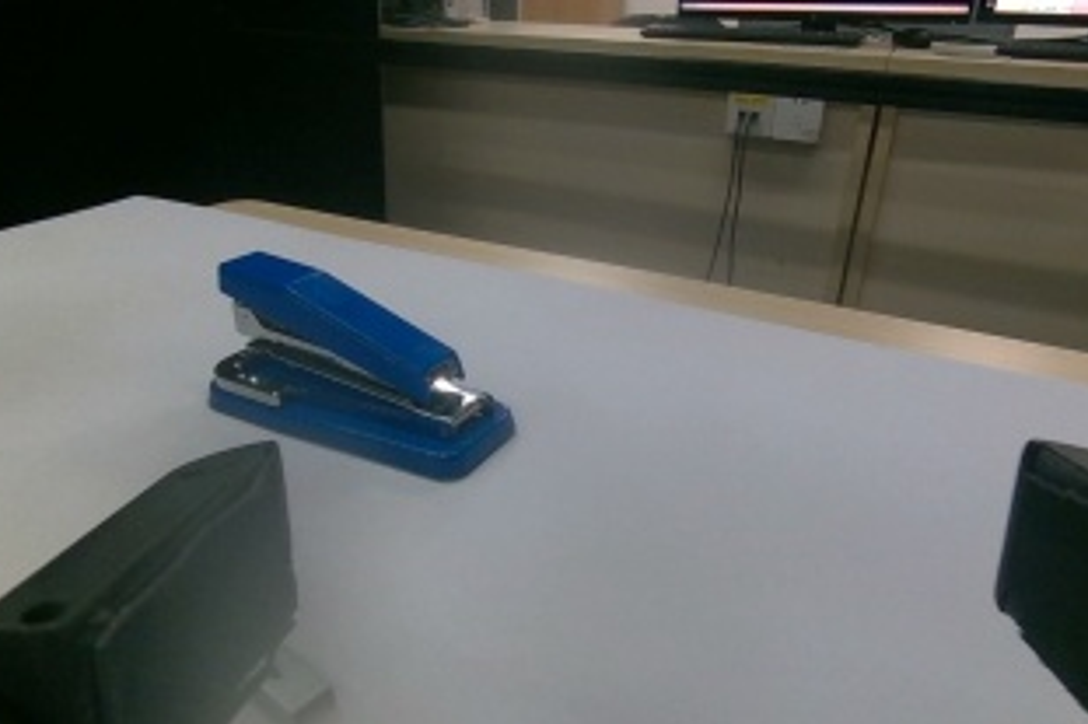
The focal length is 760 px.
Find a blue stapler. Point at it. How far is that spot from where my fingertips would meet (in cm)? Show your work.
Where the fingertips would meet: pixel (636, 462), depth: about 11.2 cm
Blue stapler: pixel (344, 375), depth: about 30.8 cm
Forward = object depth - fingertip depth = 30.8 - 11.2 = 19.6 cm
Right of the fingertips: about -10.3 cm
Down from the fingertips: about -2.4 cm
Distance = sqrt(forward^2 + right^2 + down^2) = sqrt(19.6^2 + (-10.3)^2 + (-2.4)^2) = 22.3 cm
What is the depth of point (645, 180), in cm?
151.3
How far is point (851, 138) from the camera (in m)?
1.354
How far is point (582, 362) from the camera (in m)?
0.376
